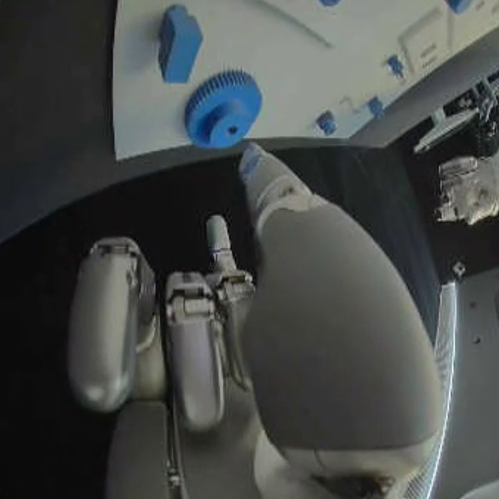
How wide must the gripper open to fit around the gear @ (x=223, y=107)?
5.7 cm
